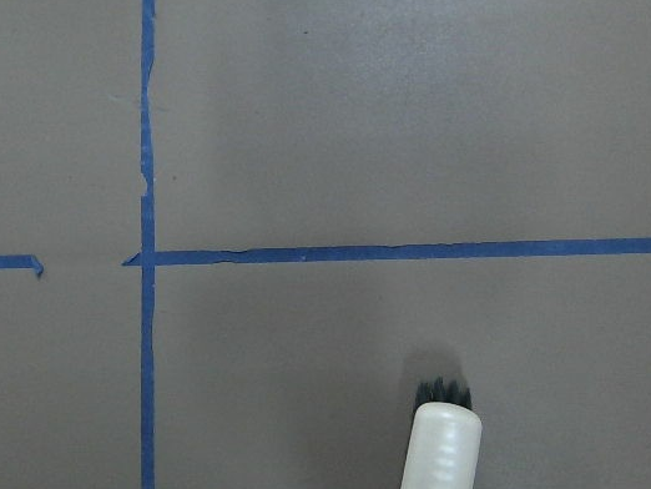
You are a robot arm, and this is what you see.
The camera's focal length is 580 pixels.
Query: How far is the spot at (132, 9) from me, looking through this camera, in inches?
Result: approx. 16.7 inches
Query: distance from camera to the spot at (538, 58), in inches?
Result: approx. 15.2 inches
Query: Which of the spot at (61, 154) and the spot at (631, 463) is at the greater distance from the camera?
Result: the spot at (61, 154)
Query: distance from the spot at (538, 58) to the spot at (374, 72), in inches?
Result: approx. 4.3 inches
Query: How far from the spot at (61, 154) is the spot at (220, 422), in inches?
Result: approx. 8.9 inches
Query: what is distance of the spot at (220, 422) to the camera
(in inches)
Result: approx. 15.9 inches
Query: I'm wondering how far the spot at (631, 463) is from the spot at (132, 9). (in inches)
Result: approx. 18.3 inches
